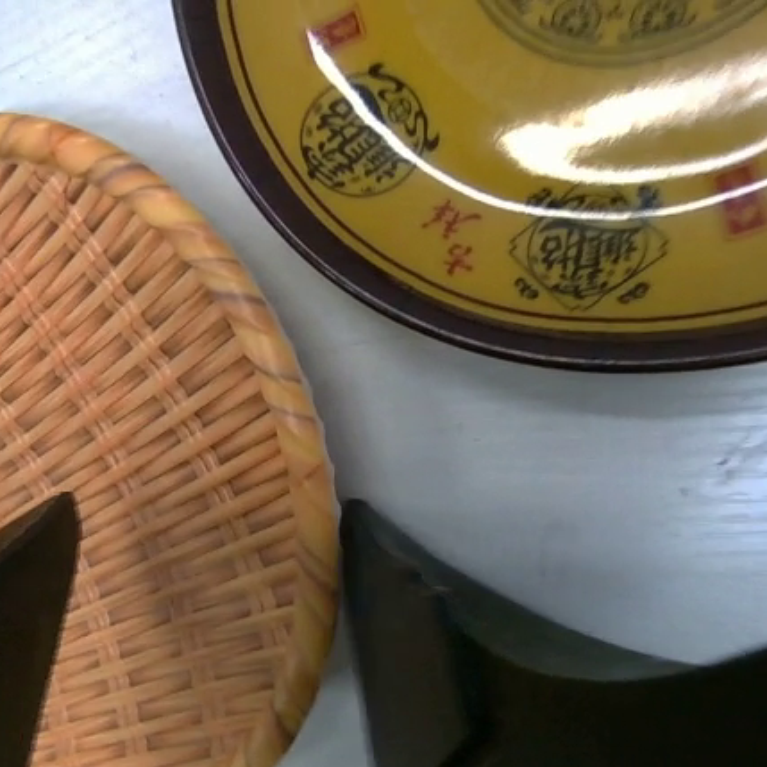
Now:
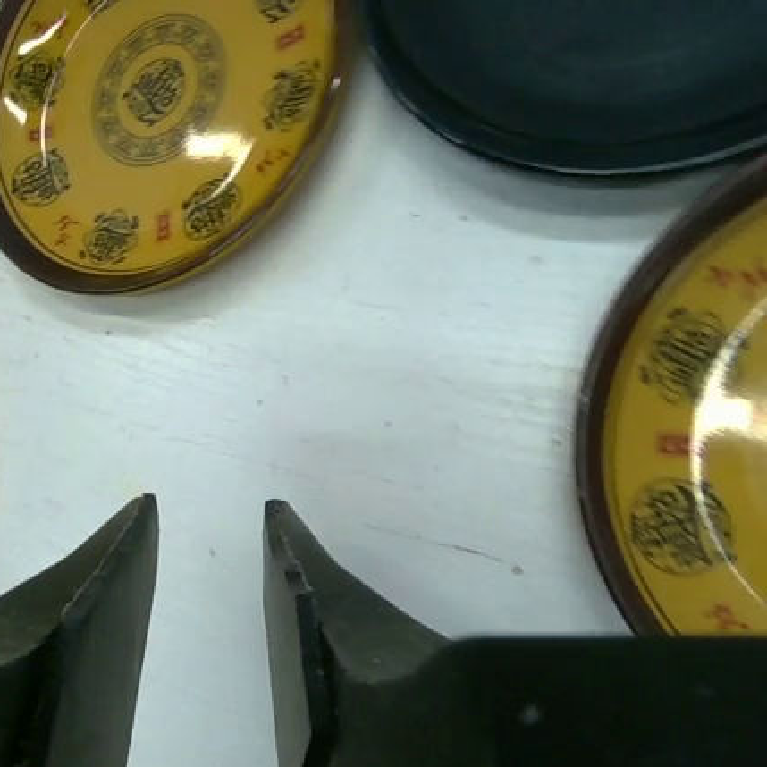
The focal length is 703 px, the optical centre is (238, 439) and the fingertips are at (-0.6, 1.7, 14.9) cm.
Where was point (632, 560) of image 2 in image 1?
[318, 203]
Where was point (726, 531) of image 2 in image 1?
[419, 111]
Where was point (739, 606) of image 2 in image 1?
[458, 200]
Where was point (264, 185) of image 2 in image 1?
out of view
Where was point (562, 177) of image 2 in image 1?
out of view
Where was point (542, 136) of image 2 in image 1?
out of view
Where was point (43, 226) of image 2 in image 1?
out of view
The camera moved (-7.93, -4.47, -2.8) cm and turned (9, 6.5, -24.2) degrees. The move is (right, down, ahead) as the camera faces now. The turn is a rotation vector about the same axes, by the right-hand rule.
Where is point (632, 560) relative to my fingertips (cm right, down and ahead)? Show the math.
Match in image 1: (318, 203)
Lens distortion: small
Without the rotation = (318, 203) rotated by (-9, -6.5, 24.2) degrees = (302, 354)
Parallax in x = 302 - 632 = -330 px
Pixels from centre = 302 - 238 = 64 px
Depth = (focal length · move right - pixels from centre · move ahead) / parallax = (703 · (-7.93) - 64 · (-2.8)) / (-330) = (-5574.79 - (-179.2)) / (-330) = -5395.59 / (-330) = 16.4 cm
Right of the camera = (x - centre x) · depth / focal length = (632 - 238) · 16.4 / 703 = 9.2 cm
Down from the camera = (y - centre y) · depth / focal length = (560 - 439) · 16.4 / 703 = 2.8 cm
From the fingertips = (right, down, depth) - fingertips = (9.2, 2.8, 16.4) - (-0.6, 1.7, 14.9) = (9.8, 1.1, 1.5) cm
Would the fingertips close on that exact spot? no
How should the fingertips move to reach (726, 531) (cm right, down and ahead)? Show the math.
Match in image 1: (419, 111)
Lens distortion: small
Without the rotation = (419, 111) rotated by (-9, -6.5, 24.2) degrees = (418, 319)
Parallax in x = 418 - 726 = -308 px
Pixels from centre = 418 - 238 = 180 px
Depth = (focal length · move right - pixels from centre · move ahead) / parallax = (703 · (-7.93) - 180 · (-2.8)) / (-308) = (-5574.79 - (-504)) / (-308) = -5070.79 / (-308) = 16.5 cm
Right of the camera ≈ 11.6 cm
Down from the camera ≈ 2.2 cm
From the fingertips = (right, down, depth) - fingertips = (11.6, 2.2, 16.5) - (-0.6, 1.7, 14.9) = (12.2, 0.5, 1.6) cm
Would the fingertips close on that exact spot? no
